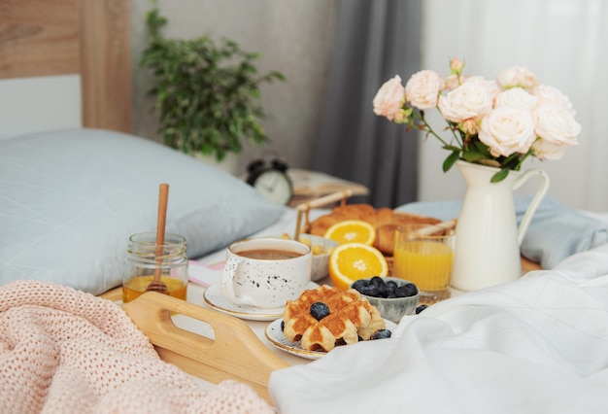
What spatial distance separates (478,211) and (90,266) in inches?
24.6

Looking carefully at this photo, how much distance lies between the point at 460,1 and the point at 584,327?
6.78ft

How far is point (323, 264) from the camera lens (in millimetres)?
1243

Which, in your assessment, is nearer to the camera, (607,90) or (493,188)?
(493,188)

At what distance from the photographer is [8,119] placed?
1864 mm

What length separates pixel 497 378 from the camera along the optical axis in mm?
712

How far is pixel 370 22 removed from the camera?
9.75 ft

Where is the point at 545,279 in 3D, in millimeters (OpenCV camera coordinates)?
(305, 91, 956)

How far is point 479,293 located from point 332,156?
2.24 meters

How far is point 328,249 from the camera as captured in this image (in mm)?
1290

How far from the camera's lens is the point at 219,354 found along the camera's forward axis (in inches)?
34.0

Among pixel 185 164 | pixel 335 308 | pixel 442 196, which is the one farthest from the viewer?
pixel 442 196

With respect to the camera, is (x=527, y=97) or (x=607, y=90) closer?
(x=527, y=97)

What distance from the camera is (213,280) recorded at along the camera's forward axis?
4.01ft

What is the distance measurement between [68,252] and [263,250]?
315 millimetres

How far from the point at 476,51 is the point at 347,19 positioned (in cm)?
58

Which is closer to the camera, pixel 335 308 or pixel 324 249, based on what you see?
pixel 335 308

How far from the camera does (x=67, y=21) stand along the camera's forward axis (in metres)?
2.10

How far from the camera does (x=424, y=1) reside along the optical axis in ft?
9.45

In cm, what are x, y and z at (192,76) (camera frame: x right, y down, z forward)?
(-36, -42, 245)

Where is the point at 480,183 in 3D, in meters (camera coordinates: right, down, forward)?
(0.29, -0.04, 1.23)

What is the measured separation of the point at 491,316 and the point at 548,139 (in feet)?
1.23

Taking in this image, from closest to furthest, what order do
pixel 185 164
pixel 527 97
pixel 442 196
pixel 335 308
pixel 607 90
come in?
pixel 335 308 → pixel 527 97 → pixel 185 164 → pixel 607 90 → pixel 442 196
